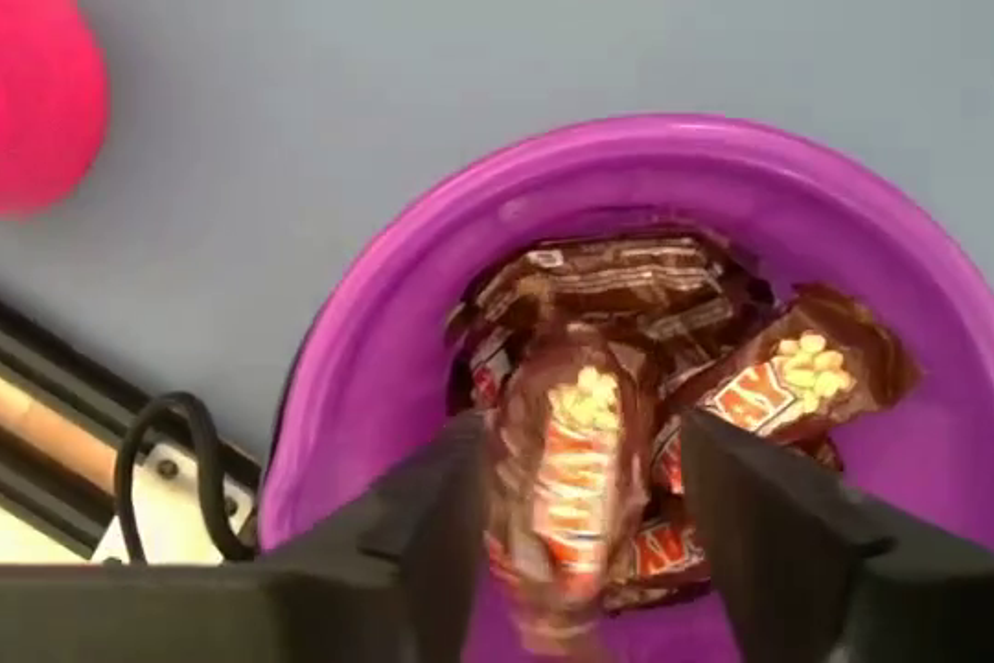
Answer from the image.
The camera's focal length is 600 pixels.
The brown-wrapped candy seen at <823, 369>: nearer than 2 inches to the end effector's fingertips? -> no
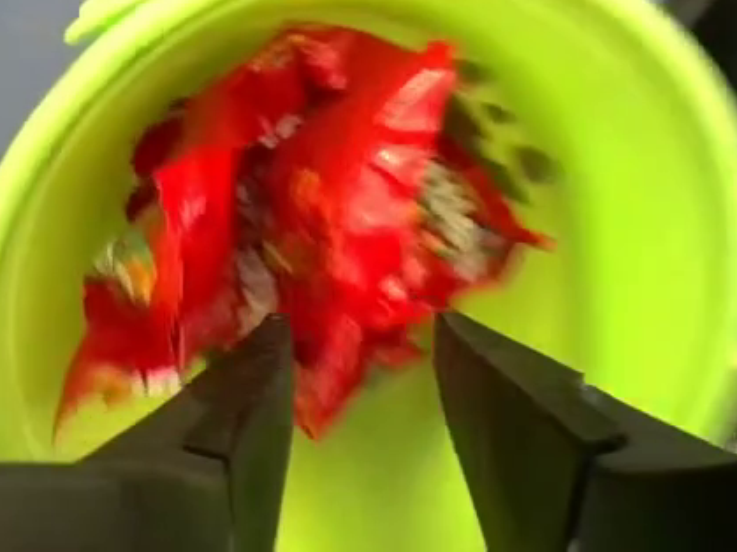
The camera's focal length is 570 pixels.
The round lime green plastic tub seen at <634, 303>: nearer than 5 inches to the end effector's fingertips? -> yes
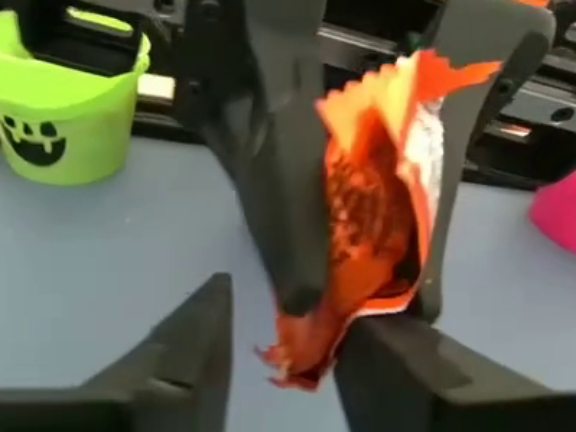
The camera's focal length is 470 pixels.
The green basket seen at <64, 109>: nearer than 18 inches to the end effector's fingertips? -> yes
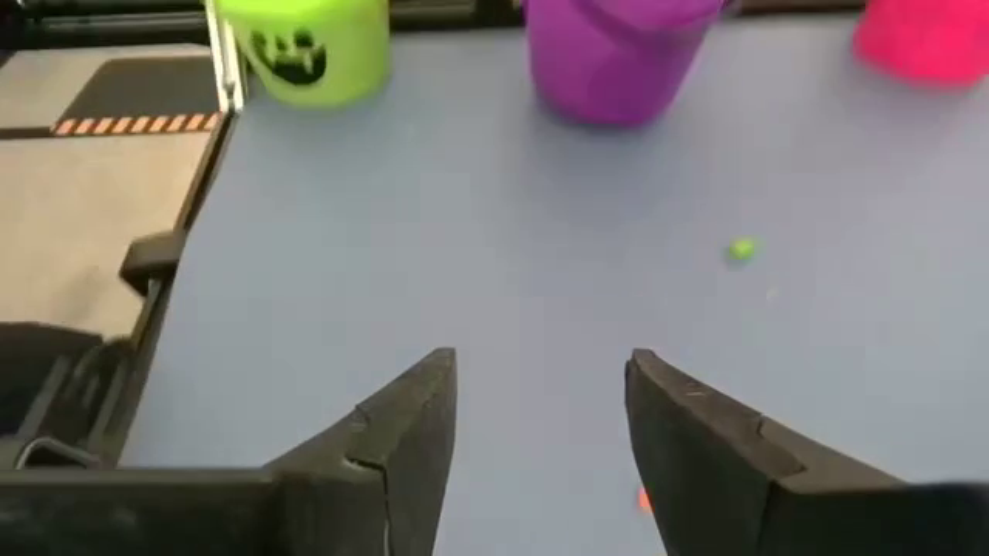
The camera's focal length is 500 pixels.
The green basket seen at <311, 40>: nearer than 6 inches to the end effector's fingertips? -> no
